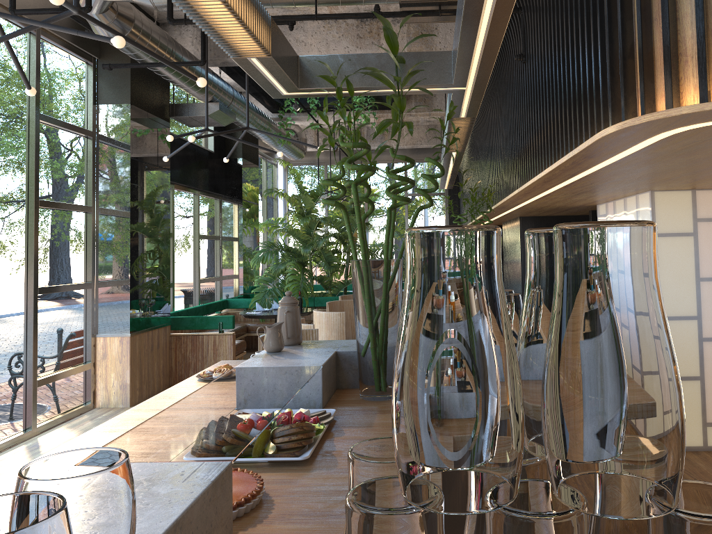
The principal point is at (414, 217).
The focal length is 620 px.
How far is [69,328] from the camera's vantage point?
628 centimetres

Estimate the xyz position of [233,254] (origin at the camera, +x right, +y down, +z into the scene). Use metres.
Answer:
(-3.12, 0.63, 10.66)

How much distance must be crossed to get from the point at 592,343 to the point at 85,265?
7165 millimetres

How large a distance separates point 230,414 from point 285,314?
42.3 inches

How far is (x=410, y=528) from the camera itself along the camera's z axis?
451mm

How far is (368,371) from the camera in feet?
7.44

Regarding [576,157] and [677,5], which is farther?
[576,157]

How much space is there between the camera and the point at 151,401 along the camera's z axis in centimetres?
235

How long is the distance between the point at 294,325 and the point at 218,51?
18.8 ft

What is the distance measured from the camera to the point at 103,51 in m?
6.80

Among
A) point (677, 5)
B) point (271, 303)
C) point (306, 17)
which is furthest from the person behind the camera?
point (271, 303)

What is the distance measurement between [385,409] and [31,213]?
496cm

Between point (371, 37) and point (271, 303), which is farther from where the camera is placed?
point (271, 303)

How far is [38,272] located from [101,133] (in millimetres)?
1717

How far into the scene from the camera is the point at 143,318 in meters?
6.94

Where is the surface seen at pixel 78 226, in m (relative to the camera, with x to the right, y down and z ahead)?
(-3.53, 0.09, 6.47)

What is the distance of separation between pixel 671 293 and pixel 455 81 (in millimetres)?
3098

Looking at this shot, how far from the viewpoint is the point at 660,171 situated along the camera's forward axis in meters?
3.60

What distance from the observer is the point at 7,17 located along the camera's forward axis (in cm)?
312

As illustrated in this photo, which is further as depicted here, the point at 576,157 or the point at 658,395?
the point at 576,157

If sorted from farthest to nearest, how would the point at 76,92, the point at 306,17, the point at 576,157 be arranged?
the point at 76,92 > the point at 306,17 > the point at 576,157

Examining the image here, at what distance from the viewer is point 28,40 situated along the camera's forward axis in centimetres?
574

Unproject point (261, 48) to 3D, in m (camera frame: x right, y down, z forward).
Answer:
(-0.54, -0.59, 2.15)
